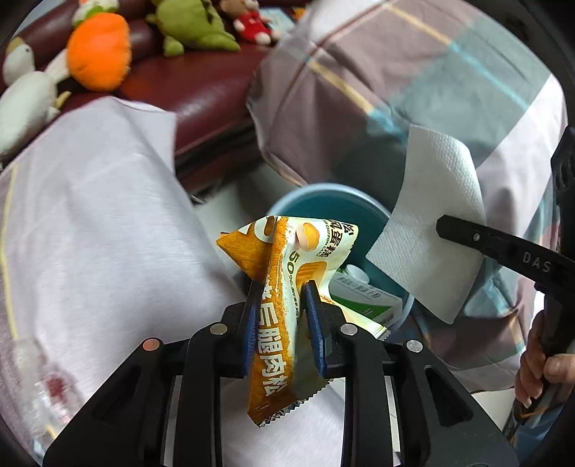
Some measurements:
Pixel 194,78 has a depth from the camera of 44.5 centimeters.
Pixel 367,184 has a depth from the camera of 33.2 centimeters.
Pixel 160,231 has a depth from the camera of 17.6 centimeters.
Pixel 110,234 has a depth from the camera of 16.1 centimeters.
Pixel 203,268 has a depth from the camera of 17.3 centimeters.
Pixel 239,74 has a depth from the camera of 47.1 centimeters.
